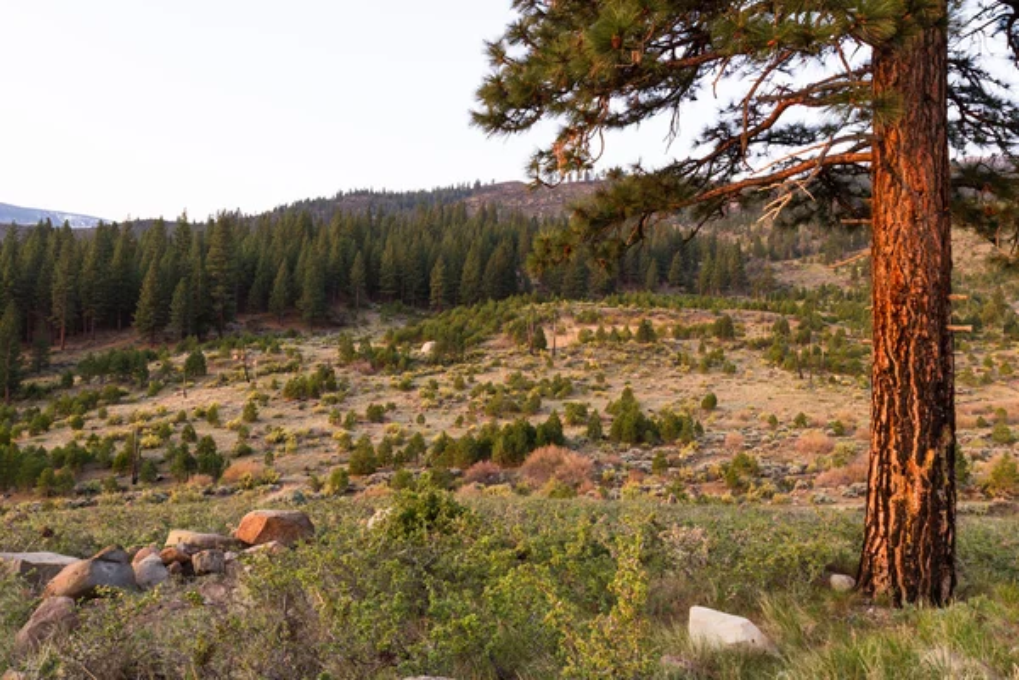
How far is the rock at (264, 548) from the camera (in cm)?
430.9
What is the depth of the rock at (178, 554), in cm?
520.7
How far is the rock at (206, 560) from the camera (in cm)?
509.8
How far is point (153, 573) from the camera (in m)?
4.824
